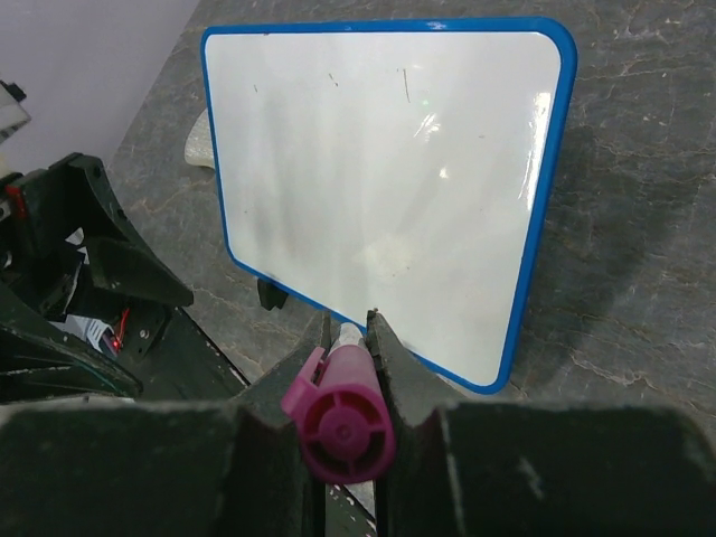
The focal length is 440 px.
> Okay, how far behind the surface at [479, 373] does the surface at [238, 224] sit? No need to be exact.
136 millimetres.
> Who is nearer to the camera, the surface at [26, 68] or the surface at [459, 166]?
The surface at [459, 166].
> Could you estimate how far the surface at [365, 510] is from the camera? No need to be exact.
326 millimetres.
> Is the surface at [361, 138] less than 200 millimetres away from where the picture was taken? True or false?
False.
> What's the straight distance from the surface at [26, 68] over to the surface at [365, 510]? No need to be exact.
744 millimetres.
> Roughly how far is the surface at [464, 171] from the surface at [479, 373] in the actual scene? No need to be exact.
125 millimetres.
